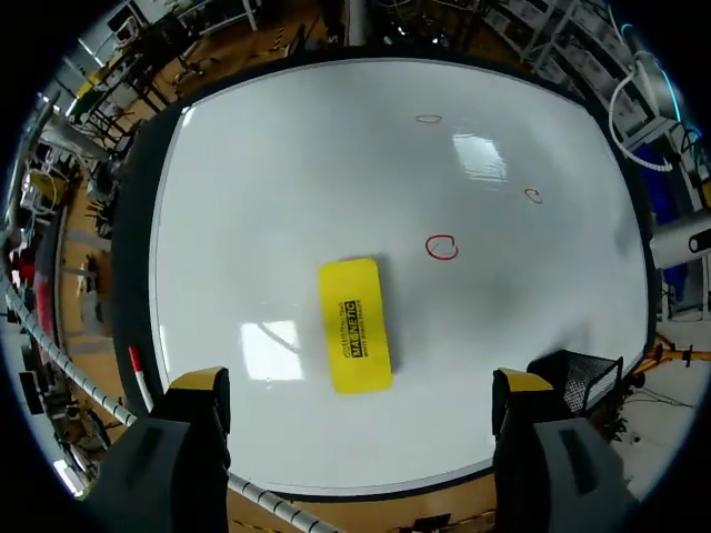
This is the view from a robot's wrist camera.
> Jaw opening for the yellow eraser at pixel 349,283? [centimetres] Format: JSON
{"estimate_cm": 4.6}
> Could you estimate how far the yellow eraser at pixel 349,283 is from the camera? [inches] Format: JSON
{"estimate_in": 7.1}
